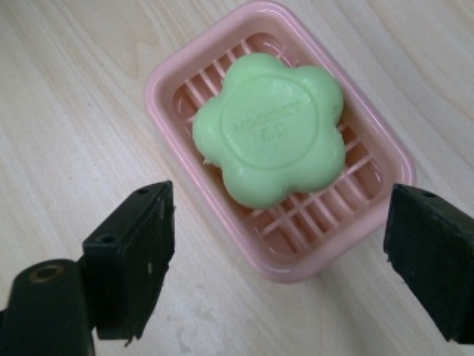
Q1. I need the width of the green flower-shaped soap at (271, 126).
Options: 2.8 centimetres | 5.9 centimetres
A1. 5.9 centimetres

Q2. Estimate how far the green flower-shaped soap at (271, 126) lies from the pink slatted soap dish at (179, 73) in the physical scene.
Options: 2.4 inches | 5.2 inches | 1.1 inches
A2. 2.4 inches

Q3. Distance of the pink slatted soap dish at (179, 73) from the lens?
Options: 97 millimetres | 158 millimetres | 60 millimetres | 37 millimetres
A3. 158 millimetres

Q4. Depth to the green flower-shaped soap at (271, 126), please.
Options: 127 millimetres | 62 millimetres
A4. 127 millimetres

